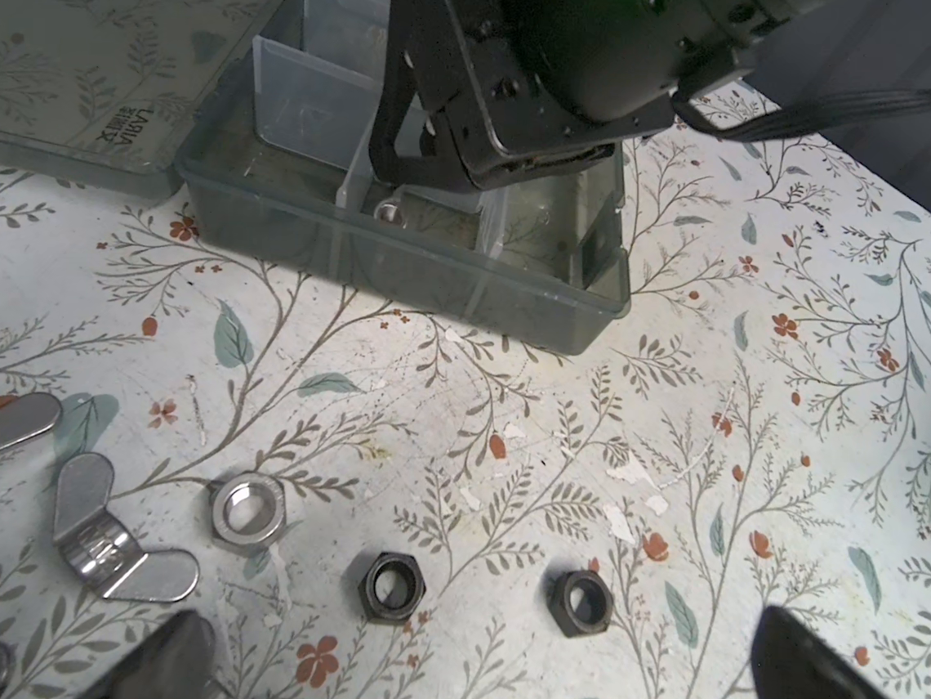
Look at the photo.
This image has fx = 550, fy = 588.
If the silver hex nut at (x=247, y=511) is dragged toward the black nuts at (x=389, y=589), which side of the silver hex nut at (x=247, y=511) leads, left or right?
Answer:
Right.
To push the black nuts at (x=389, y=589) toward the silver hex nut at (x=247, y=511), which side of the black nuts at (x=389, y=589) does my hand go on, right or left, from the camera's view?
Answer:
Right.
